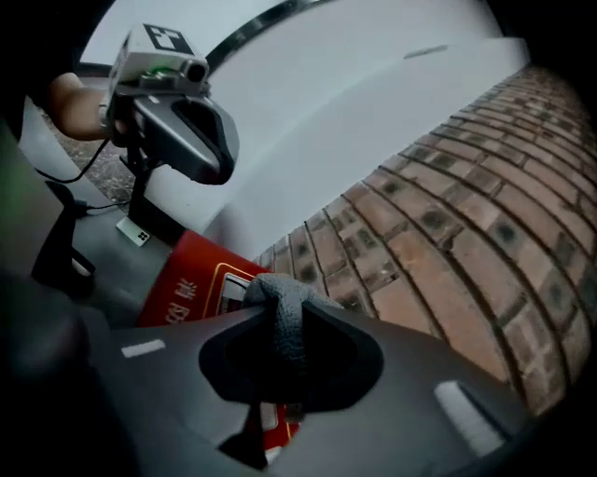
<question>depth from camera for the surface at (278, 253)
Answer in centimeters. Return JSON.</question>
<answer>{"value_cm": 38.2}</answer>
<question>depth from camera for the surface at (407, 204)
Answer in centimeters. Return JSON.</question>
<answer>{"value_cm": 20.4}</answer>
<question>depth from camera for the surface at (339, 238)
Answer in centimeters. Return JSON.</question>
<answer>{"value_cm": 27.0}</answer>
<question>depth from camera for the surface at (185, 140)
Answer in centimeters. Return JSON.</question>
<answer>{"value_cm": 6.8}</answer>
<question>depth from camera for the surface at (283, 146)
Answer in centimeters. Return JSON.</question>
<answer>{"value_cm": 34.1}</answer>
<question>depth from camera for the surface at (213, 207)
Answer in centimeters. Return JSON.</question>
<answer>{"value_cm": 50.2}</answer>
